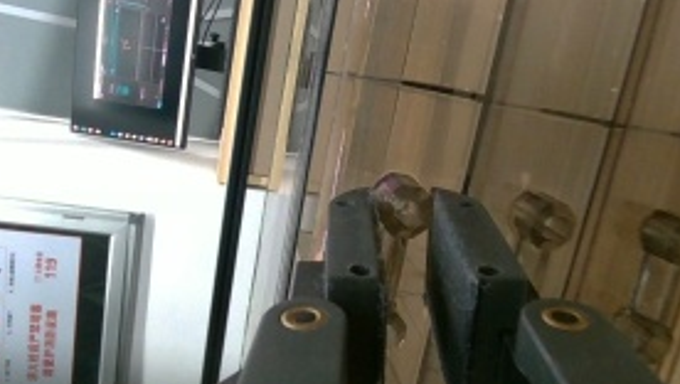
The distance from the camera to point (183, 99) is 1.4 m.
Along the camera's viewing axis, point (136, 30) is 1.4 m out.
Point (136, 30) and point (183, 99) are 0.2 m apart.
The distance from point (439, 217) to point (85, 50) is 1.5 m.
